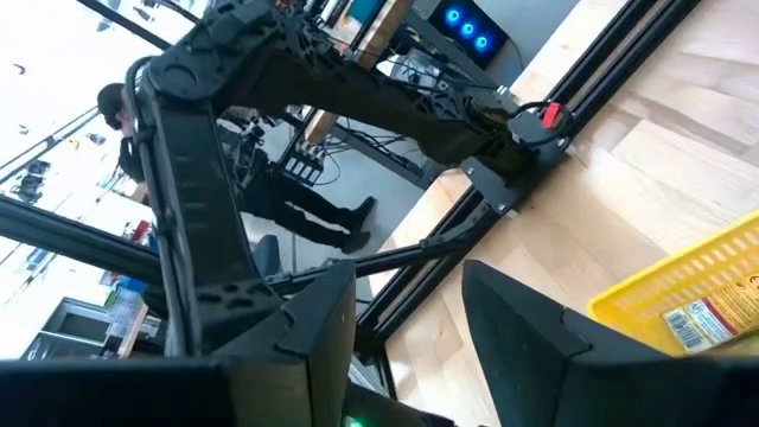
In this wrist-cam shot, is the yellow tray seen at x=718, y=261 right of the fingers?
yes
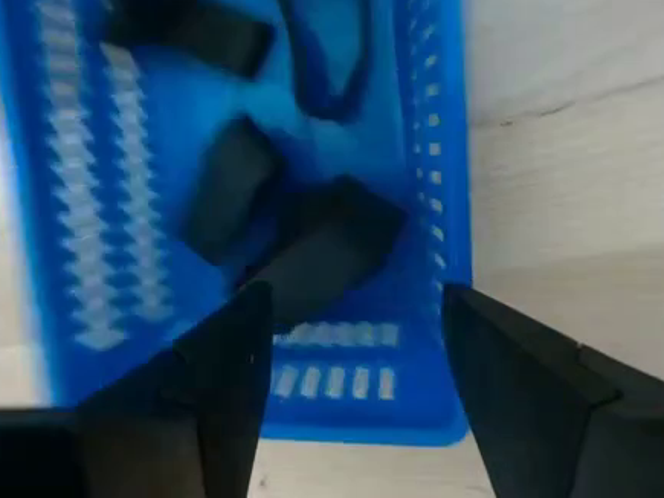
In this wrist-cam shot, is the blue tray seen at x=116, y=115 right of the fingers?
no
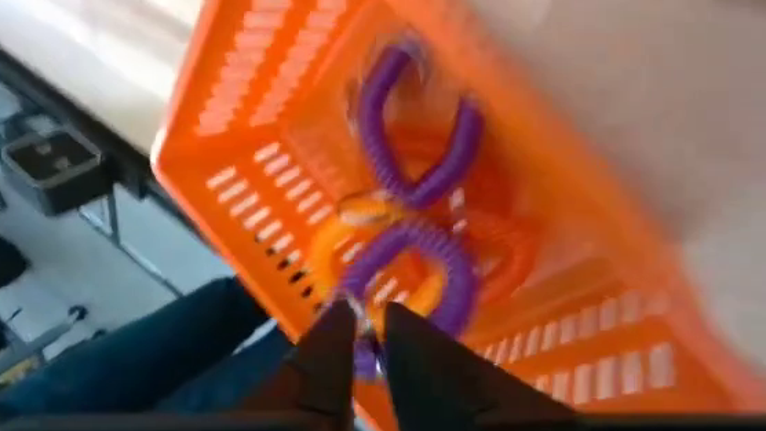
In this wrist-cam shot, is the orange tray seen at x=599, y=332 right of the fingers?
yes
